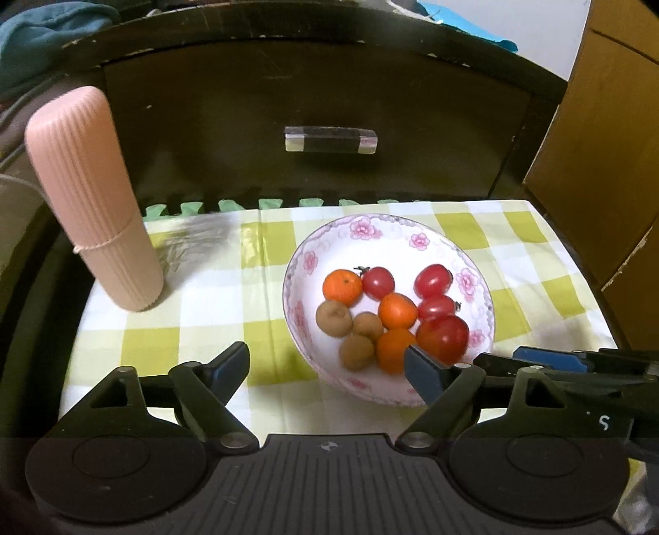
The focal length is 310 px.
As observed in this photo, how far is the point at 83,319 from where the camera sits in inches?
8.74

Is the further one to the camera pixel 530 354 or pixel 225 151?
pixel 225 151

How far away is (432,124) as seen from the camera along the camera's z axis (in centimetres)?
28.2

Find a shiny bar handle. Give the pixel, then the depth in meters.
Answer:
(330, 138), 0.271 meters

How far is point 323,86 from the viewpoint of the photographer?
242 mm

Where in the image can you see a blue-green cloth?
(37, 45)

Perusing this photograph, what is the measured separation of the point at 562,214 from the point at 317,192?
77.0 centimetres

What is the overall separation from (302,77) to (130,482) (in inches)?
11.48

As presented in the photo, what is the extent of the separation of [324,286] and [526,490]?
0.713 feet

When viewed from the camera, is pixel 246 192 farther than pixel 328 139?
Yes

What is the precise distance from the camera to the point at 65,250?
0.23 meters

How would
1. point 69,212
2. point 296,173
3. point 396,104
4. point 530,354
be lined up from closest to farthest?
point 69,212, point 530,354, point 396,104, point 296,173

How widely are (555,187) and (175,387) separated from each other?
988 millimetres

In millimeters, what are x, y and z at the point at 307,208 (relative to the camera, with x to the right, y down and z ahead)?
(-23, -78, 333)

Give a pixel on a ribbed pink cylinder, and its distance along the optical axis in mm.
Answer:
(95, 197), 140 mm

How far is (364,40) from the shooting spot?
0.21m

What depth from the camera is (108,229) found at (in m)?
0.16

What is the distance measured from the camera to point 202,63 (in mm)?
204

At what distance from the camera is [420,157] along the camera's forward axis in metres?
0.31

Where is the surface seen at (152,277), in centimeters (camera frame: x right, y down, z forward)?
(-14.6, -0.1, 22.7)
